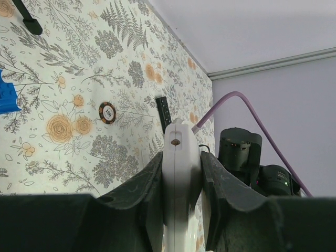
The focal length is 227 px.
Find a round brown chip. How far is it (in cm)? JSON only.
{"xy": [107, 111], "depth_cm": 40.0}
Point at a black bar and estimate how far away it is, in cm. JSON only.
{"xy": [162, 111], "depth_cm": 56.8}
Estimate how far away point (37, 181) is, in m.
0.278
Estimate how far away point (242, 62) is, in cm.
96.4
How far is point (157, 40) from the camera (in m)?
0.606
